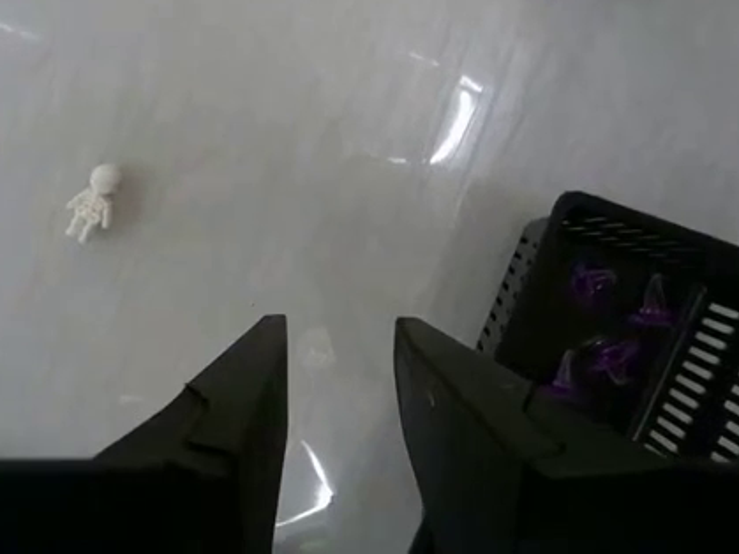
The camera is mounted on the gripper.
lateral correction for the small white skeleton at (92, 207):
left
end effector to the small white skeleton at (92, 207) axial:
5.5 inches
